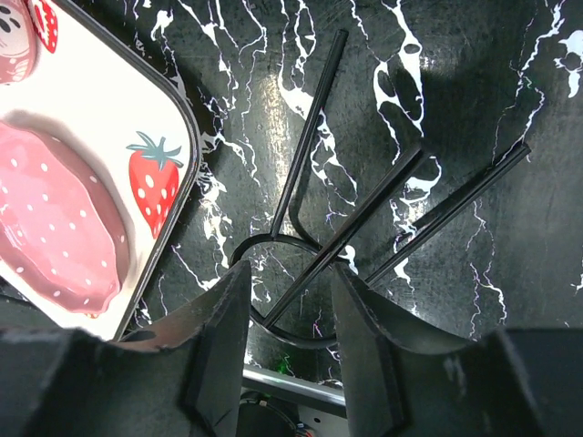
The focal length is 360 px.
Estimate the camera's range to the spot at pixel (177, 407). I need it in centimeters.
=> ~5.9 centimetres
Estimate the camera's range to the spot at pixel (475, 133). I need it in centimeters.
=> ~17.8 centimetres
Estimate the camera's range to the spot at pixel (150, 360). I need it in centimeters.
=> ~4.4 centimetres
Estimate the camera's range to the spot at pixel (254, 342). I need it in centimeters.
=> ~31.8 centimetres
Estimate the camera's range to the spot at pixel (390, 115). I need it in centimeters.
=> ~19.0 centimetres
